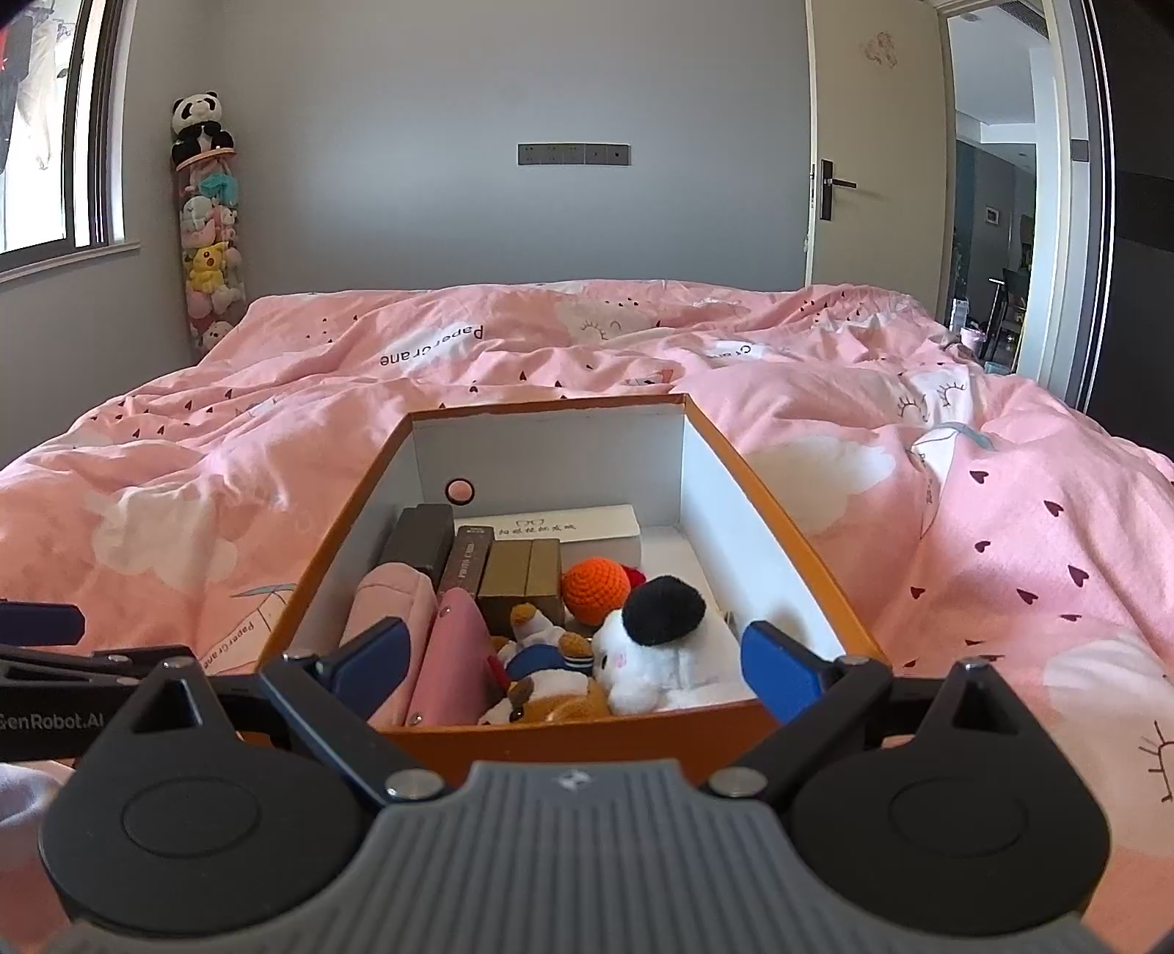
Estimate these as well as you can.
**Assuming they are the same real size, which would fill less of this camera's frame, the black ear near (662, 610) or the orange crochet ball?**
the orange crochet ball

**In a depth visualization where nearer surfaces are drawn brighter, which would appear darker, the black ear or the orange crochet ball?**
the orange crochet ball

